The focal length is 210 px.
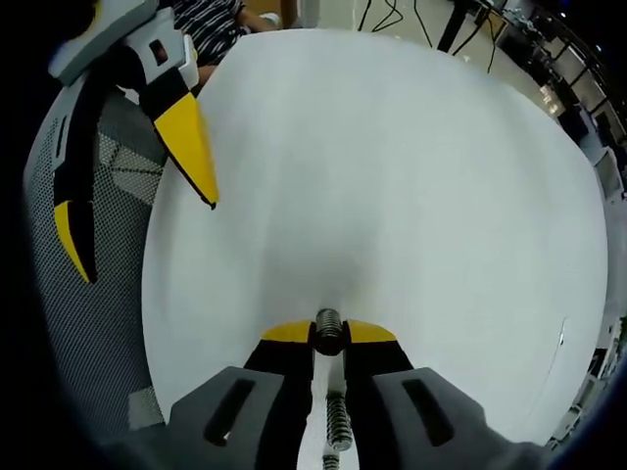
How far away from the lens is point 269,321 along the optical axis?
139 mm

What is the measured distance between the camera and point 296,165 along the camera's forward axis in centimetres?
16.3

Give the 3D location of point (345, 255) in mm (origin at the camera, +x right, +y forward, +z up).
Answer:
(18, 147, -16)

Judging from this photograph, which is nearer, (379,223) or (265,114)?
(379,223)

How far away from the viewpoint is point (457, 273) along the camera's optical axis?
0.465ft

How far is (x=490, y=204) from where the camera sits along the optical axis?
154 mm

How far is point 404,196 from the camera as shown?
15.5 cm

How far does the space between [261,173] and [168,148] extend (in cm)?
10.3

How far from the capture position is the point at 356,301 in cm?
14.1

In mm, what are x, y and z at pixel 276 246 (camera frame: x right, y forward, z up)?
(-32, 150, -10)

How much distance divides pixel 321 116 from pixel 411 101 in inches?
4.11

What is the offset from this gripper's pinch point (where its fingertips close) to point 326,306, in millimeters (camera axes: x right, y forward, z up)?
(0, 15, 9)

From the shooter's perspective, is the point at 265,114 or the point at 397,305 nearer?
the point at 397,305

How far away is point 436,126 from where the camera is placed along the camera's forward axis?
6.71 inches

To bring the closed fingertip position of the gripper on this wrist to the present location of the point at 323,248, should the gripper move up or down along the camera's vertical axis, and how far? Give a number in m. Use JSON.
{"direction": "up", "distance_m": 0.050}

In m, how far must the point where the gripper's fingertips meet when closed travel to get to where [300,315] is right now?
0.023

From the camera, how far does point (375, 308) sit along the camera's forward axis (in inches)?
5.47

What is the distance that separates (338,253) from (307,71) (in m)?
0.208

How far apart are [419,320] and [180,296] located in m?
0.197

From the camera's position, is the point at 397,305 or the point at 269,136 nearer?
the point at 397,305

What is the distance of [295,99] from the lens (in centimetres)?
17.9

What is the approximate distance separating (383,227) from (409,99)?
6.02 inches

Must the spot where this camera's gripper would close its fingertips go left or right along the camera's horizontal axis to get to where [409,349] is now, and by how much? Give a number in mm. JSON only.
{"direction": "right", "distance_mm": 65}

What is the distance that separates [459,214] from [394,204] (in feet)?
0.212

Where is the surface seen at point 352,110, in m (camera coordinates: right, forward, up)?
(0.031, 0.174, 0.118)
